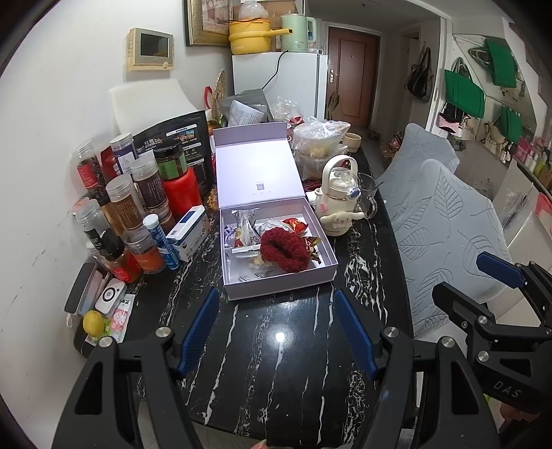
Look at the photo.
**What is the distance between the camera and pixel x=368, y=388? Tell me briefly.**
The depth is 27.1 cm.

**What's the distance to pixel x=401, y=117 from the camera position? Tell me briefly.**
Depth: 218.4 cm.

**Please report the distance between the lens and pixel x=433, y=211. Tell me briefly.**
I'd say 47.3 cm.

